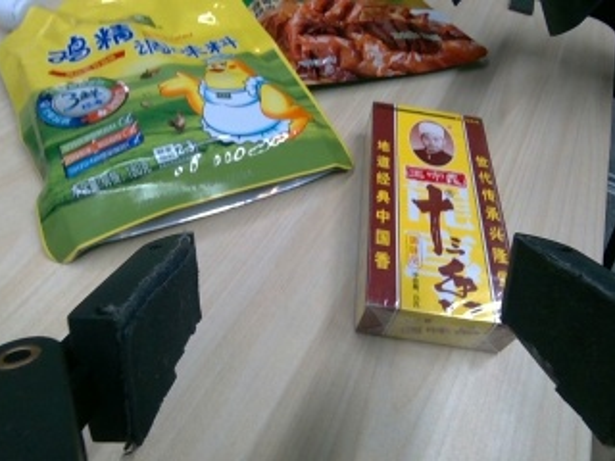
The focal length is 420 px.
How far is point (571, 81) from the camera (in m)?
0.297
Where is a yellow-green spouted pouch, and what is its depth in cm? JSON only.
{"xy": [158, 116], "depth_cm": 19.3}
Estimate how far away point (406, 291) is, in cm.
15.0
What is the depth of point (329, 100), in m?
0.252
